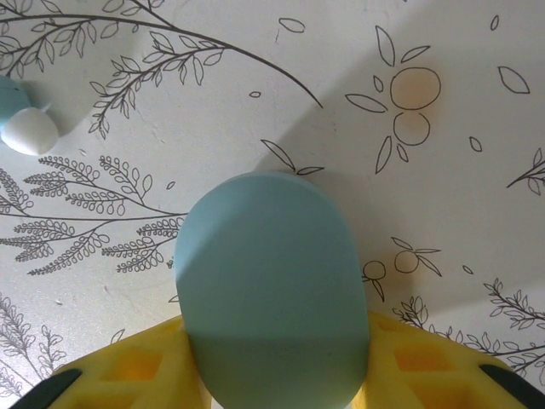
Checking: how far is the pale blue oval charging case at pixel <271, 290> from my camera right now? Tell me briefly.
Approximately 6.9cm.

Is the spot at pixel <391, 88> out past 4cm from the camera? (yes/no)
Yes

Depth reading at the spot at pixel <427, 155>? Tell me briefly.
I'd say 8.7cm.

